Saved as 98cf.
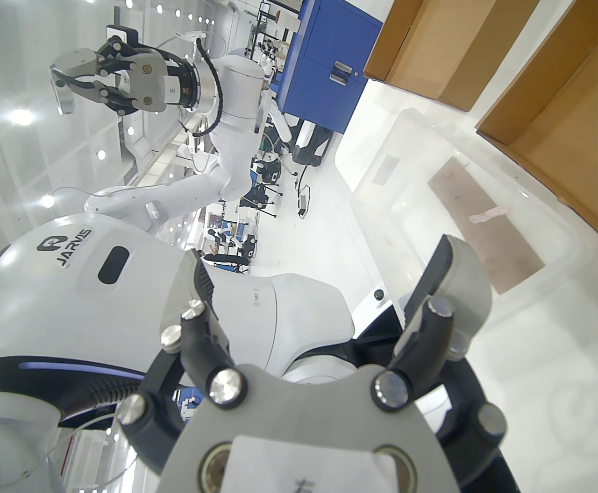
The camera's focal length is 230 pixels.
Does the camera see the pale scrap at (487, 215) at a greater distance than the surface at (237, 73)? nope
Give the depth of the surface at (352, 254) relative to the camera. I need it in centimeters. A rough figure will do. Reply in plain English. In camera coordinates, the surface at (352, 254) has a depth of 158 cm.
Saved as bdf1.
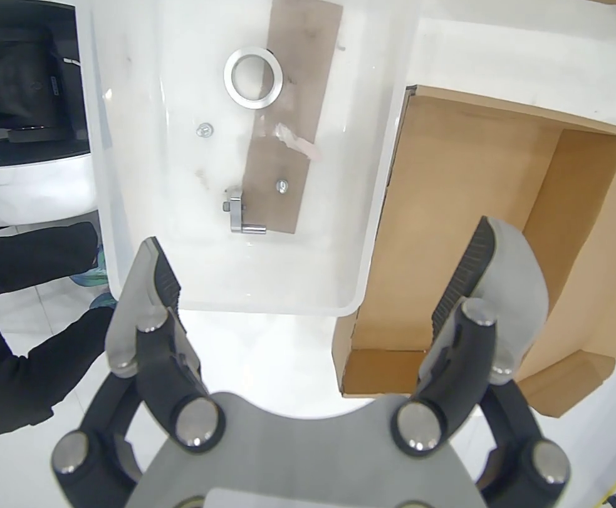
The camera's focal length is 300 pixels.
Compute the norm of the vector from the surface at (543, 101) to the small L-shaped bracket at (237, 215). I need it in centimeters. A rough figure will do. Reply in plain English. The distance from the surface at (543, 101) to the small L-shaped bracket at (237, 215) is 33 cm.
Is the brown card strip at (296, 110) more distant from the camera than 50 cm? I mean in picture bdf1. nope
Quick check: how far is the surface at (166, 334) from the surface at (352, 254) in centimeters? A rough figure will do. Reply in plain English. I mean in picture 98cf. From the surface at (166, 334) to the surface at (352, 254) it is 155 cm.
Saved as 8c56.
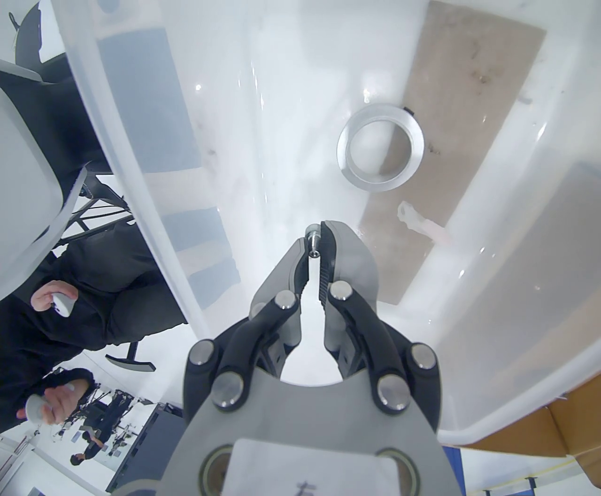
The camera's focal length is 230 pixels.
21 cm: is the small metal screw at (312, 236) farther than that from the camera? nope
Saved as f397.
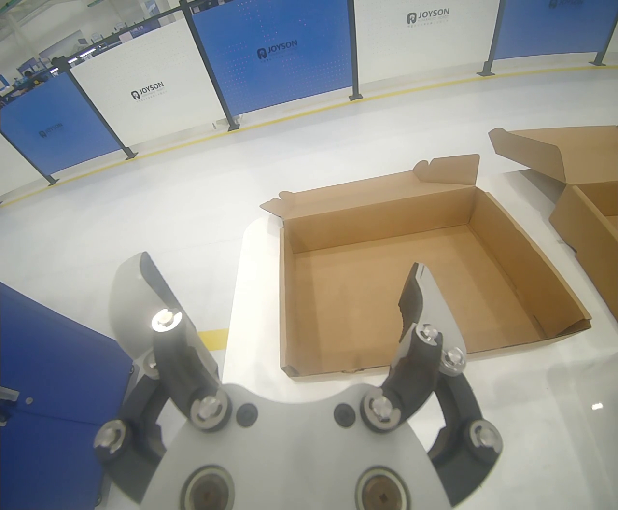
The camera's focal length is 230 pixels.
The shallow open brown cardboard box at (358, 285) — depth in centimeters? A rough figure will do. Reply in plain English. The shallow open brown cardboard box at (358, 285) has a depth from the camera of 35 cm.
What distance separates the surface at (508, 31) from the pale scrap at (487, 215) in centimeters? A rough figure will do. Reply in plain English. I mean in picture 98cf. The direct distance between the surface at (508, 31) and the pale scrap at (487, 215) works out to 25 cm.
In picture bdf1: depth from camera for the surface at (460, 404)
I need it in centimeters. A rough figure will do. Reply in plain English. The surface at (460, 404) has a depth from the camera of 7 cm.
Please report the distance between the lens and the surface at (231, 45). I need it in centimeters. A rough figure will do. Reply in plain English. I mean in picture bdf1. The surface at (231, 45) lies at roughly 23 cm from the camera.
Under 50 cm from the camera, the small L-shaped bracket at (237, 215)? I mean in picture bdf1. yep
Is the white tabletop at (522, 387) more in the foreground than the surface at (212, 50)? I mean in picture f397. yep
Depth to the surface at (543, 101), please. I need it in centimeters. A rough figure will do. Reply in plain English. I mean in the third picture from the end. The surface at (543, 101) sits 28 cm from the camera.
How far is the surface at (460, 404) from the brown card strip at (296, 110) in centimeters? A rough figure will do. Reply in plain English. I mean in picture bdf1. Going straight from the surface at (460, 404) to the brown card strip at (296, 110) covers 26 cm.
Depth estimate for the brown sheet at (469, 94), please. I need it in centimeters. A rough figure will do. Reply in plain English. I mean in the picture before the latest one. The camera is separated from the brown sheet at (469, 94) by 12 cm.
